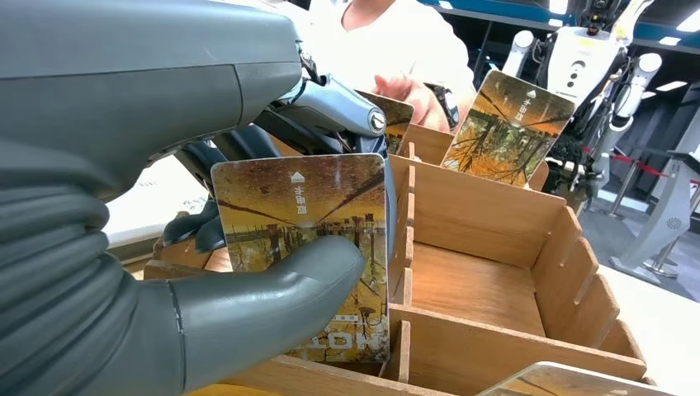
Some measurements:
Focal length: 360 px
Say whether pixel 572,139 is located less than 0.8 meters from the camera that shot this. no
